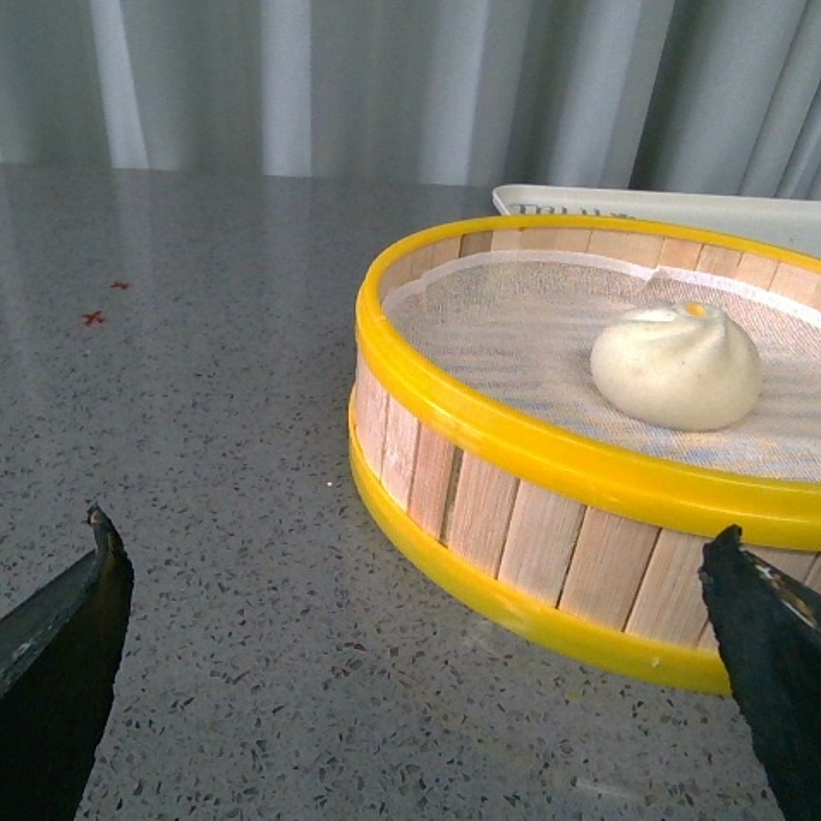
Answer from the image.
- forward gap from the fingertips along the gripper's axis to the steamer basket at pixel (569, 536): 6.0 centimetres
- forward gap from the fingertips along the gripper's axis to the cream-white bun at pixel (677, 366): 13.7 centimetres
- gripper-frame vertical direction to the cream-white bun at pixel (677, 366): down
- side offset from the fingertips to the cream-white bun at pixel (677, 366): 10.6 centimetres to the right
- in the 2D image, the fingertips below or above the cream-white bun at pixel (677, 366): below
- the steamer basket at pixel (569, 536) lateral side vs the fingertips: right
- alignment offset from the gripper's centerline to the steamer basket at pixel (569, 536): 4.8 centimetres to the right, 4.5 centimetres down
